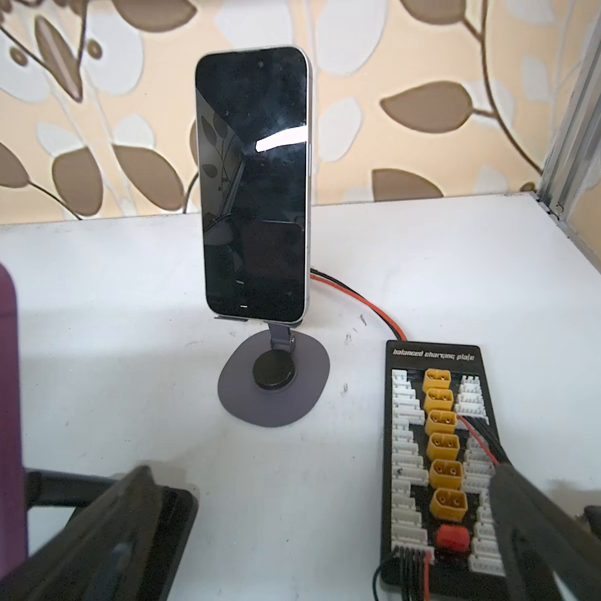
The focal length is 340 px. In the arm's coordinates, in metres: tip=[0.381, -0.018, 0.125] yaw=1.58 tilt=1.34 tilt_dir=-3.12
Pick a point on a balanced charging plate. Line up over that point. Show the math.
Balanced charging plate: pixel (440, 452)
Going straight down, the gripper lands at: (333, 587)
Offset right in the picture ≈ 0.062 m
Offset up in the picture ≈ 0.050 m
Picture right, in the arm's axes = (cos(yaw), sin(yaw)) = (cos(1.58), sin(1.58)) = (-0.009, 1.000)
Picture up, in the arm's axes = (-sin(yaw), cos(yaw)) = (-1.000, -0.009)
Move = offset right × picture right + offset up × picture up = 0.062 × (-0.009, 1.000) + 0.050 × (-1.000, -0.009) = (-0.051, 0.062) m
Goal = tip + move = (0.381, -0.018) + (-0.051, 0.062) = (0.330, 0.044) m
Distance to move = √((-0.051)² + 0.062²) = 0.080 m
Lined up to begin with (within 0.02 m)? 0.080 ≥ 0.02, so no
